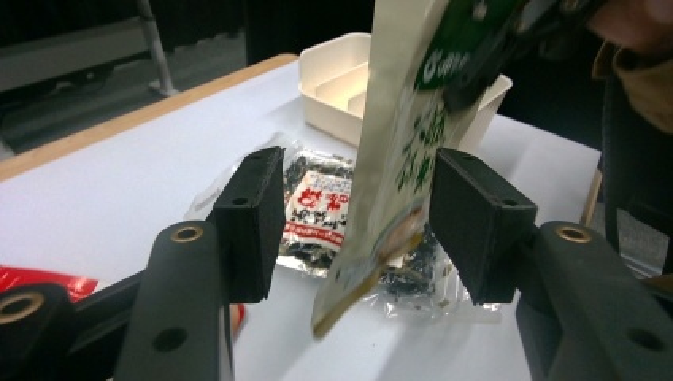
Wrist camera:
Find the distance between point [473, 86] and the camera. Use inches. about 7.0in
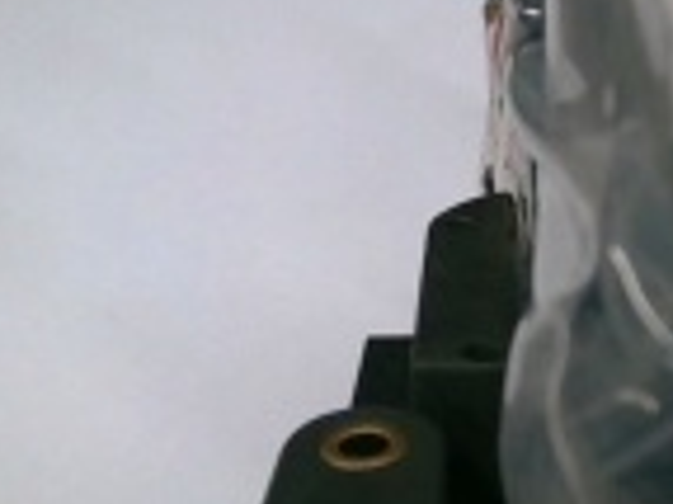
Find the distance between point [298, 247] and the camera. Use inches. about 16.8in
